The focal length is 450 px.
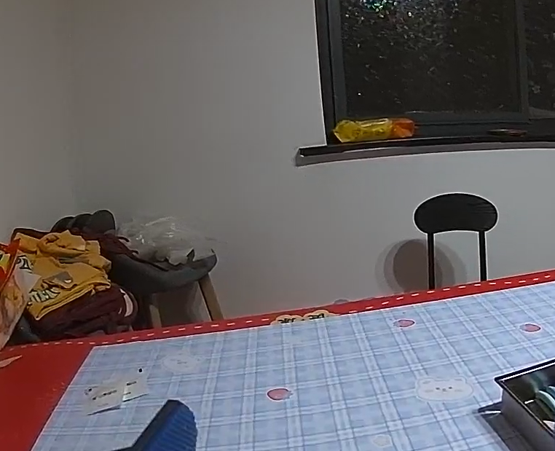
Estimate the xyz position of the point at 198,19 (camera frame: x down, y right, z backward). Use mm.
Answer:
(-644, -273, -1297)

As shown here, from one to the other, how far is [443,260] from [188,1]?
46.87 inches

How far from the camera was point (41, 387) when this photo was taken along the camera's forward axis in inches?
22.95

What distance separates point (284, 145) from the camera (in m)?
1.38

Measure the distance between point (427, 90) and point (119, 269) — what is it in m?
1.13

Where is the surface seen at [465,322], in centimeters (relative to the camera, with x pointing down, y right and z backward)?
(13.7, 26.6, -59.0)

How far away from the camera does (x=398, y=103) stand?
145.3cm

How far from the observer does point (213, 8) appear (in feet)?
4.23

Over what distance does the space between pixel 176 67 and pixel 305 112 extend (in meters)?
0.43

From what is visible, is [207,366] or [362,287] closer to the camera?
[207,366]

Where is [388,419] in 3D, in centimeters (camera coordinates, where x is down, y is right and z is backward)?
(19.9, 10.9, -42.0)

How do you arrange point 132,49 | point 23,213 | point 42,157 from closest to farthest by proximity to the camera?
1. point 23,213
2. point 42,157
3. point 132,49

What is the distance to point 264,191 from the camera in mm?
1404

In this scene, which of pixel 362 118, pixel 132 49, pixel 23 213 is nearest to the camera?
pixel 23 213

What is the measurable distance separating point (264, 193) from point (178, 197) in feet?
0.89

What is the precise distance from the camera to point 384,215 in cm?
142.4

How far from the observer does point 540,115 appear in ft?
4.84

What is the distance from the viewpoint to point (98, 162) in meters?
1.37

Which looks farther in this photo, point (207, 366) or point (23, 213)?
point (23, 213)

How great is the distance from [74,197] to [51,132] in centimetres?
23.5

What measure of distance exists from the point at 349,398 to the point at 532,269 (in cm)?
132.2

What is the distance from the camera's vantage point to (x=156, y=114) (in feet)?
4.43
